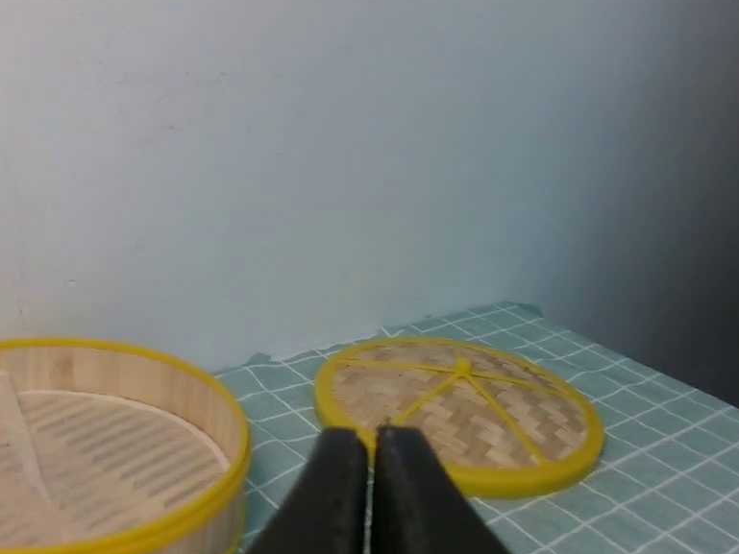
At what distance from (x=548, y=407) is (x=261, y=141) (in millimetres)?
345

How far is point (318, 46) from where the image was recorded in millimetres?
743

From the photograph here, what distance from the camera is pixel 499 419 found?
0.737 meters

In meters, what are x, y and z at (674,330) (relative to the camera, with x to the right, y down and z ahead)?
(0.489, 0.087, 1.405)

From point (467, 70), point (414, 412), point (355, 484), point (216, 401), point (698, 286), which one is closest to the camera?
point (355, 484)

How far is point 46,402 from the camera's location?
65.5cm

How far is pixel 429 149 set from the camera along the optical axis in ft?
2.896

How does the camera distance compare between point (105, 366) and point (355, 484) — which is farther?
point (105, 366)

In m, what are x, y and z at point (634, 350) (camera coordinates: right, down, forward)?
(0.406, 0.113, 1.336)

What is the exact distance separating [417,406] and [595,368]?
0.914 ft

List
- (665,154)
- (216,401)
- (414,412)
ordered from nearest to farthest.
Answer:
(216,401)
(414,412)
(665,154)

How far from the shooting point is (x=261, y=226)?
2.545ft

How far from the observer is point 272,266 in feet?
2.637

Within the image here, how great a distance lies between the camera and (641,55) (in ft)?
3.475

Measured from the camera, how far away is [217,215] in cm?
73.9

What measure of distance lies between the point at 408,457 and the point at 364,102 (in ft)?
2.368

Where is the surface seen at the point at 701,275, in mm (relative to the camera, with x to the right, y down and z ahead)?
(531, -3, 1403)

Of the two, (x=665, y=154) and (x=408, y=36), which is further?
(x=665, y=154)

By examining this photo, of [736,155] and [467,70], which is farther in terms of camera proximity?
[736,155]

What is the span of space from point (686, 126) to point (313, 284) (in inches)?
24.77

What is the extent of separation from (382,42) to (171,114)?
8.66 inches

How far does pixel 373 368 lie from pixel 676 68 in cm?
61.0

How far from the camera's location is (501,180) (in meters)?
0.981
